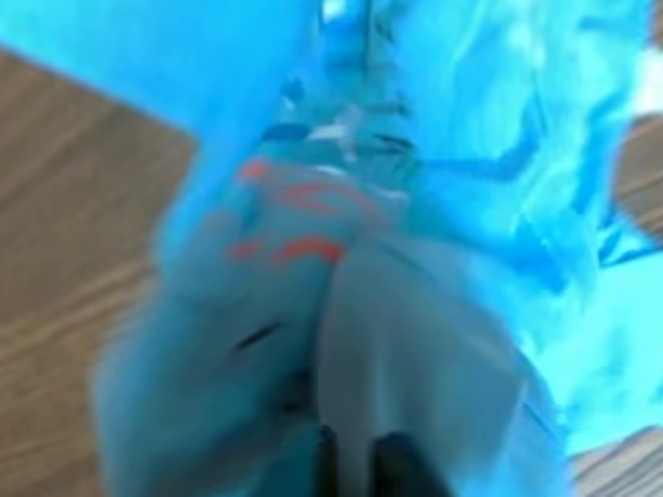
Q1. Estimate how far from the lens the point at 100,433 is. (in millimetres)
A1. 371

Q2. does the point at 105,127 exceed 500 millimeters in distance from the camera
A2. no

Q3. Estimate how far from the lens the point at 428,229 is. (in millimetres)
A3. 330

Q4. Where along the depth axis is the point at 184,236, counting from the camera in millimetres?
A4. 356

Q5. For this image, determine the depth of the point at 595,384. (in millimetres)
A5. 355

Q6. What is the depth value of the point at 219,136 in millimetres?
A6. 353

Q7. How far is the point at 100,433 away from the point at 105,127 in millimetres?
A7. 143

